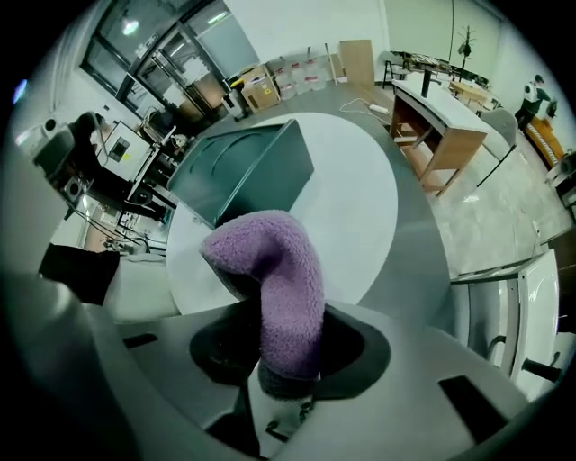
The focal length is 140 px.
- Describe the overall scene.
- A gripper holds a fuzzy purple item above a round white surface, with a dark green bin just beyond it. Around it is a bright indoor workspace with a wooden table, chairs, cardboard boxes and various equipment. The view is strongly curved, as if through a fisheye lens.
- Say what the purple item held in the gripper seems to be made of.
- Soft, fuzzy fabric
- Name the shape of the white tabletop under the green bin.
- Round
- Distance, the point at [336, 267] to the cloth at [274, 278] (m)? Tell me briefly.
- 0.080 m or so.
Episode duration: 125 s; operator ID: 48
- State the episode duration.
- 125 s
